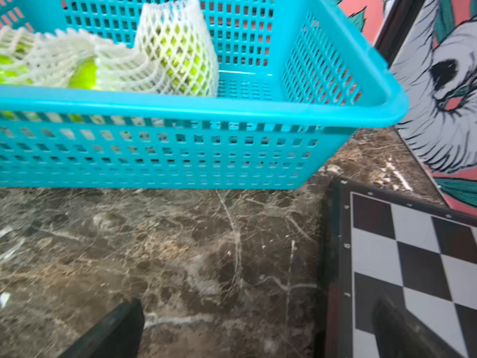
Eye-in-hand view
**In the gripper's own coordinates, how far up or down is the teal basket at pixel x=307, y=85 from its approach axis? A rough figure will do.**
6 centimetres up

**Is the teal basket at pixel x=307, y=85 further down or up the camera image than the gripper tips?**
up

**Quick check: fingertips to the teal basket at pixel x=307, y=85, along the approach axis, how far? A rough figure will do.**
approx. 21 centimetres

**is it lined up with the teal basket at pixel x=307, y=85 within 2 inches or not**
no

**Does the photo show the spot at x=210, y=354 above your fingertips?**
no

